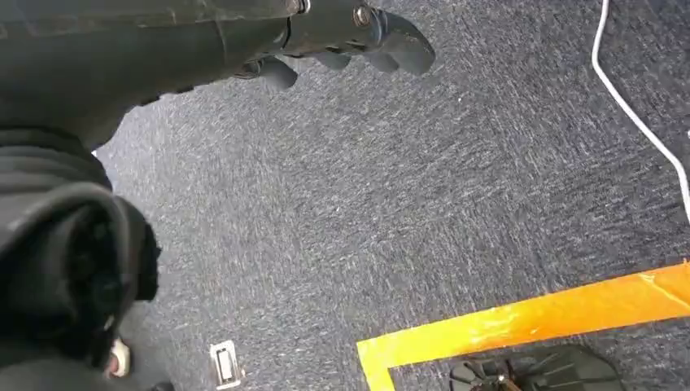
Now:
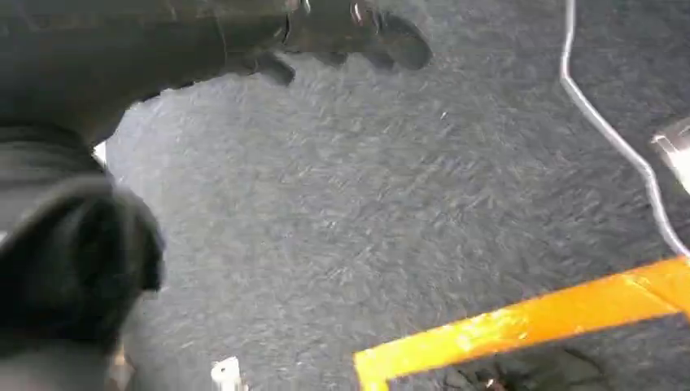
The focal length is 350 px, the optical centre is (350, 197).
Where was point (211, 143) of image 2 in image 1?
[208, 121]
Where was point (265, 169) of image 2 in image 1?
[265, 150]
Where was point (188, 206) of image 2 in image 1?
[183, 186]
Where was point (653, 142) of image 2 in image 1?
[685, 137]
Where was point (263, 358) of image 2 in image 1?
[260, 343]
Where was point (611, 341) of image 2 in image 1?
[627, 341]
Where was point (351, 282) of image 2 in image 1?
[355, 270]
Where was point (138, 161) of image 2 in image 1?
[129, 137]
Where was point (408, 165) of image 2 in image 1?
[419, 152]
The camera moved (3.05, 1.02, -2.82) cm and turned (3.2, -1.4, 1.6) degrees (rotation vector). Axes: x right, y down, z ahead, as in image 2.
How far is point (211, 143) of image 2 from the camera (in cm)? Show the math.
Same point in image 1: (208, 121)
Lens distortion: small
With the camera's turn undone = (208, 121) rotated by (-3.2, 1.4, -1.6) degrees = (217, 146)
Disparity in x = 217 - 211 = 6 px, too small to triangulate
Depth by eye ~ 114.6 cm
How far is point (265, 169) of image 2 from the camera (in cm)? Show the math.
Same point in image 1: (265, 150)
Lens distortion: small
With the camera's turn undone = (265, 150) rotated by (-3.2, 1.4, -1.6) degrees = (273, 172)
Disparity in x = 273 - 265 = 8 px, too small to triangulate
Depth by eye ~ 96.6 cm
